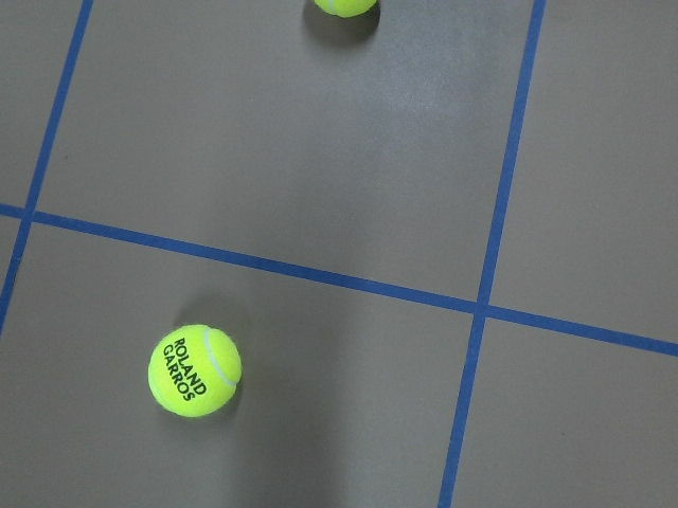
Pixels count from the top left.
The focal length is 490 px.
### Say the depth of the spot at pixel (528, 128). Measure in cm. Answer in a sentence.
From where the picture was taken, the spot at pixel (528, 128) is about 41.9 cm away.

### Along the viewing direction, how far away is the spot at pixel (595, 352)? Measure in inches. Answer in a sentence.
The spot at pixel (595, 352) lies at roughly 15.7 in from the camera.

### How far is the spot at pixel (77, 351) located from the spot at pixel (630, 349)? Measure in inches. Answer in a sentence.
The distance separating the spot at pixel (77, 351) and the spot at pixel (630, 349) is roughly 18.3 in.

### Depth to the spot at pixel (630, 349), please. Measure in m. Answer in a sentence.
The estimated depth of the spot at pixel (630, 349) from the camera is 0.398 m.

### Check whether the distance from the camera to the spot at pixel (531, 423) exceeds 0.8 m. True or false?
false

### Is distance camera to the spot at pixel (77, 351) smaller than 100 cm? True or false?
true

